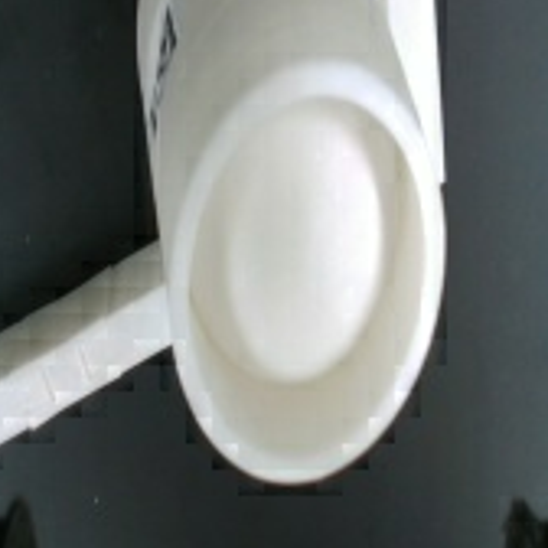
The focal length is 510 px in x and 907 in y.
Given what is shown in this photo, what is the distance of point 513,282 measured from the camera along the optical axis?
0.330 m

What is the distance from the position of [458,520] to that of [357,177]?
31.3 cm

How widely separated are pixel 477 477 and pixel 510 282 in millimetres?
90

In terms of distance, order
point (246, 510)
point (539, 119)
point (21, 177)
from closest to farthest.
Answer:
1. point (21, 177)
2. point (539, 119)
3. point (246, 510)

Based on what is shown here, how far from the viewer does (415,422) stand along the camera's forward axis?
1.148ft

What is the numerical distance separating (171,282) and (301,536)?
279 millimetres

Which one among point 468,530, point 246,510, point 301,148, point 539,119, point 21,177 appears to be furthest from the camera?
point 468,530

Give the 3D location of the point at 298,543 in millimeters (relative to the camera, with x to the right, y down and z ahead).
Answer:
(17, 107, 364)

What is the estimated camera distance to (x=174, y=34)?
13.2 cm

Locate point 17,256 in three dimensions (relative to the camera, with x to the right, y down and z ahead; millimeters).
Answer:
(-136, -5, 267)

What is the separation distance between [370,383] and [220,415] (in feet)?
0.119

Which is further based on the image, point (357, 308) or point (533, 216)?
point (533, 216)

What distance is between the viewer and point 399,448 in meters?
0.354

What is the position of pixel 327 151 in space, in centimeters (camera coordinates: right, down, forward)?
(1.2, -1.5, 11.3)

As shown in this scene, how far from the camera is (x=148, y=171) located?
26.7 cm

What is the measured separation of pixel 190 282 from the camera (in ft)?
0.378

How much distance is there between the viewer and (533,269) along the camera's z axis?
0.329 m

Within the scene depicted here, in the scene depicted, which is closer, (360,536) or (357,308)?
(357,308)

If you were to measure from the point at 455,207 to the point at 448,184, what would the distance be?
1.0cm

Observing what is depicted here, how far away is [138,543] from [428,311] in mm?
270

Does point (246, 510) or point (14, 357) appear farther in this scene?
point (246, 510)

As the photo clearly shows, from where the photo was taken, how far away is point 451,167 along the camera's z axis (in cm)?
29.9

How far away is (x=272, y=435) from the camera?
0.125m
